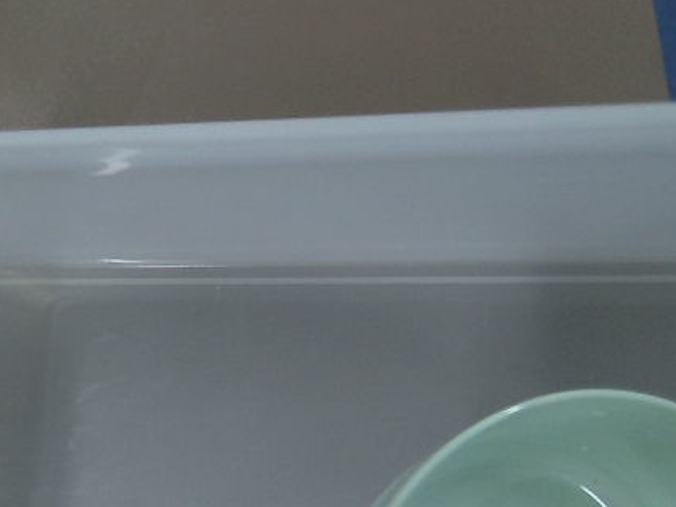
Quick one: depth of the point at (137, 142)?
0.182 meters.
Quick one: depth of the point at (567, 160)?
0.188 meters.
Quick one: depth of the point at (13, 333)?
0.278 meters.
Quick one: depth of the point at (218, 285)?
0.275 meters.
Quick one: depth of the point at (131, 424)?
0.264 meters.
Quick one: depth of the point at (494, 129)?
0.173 meters.
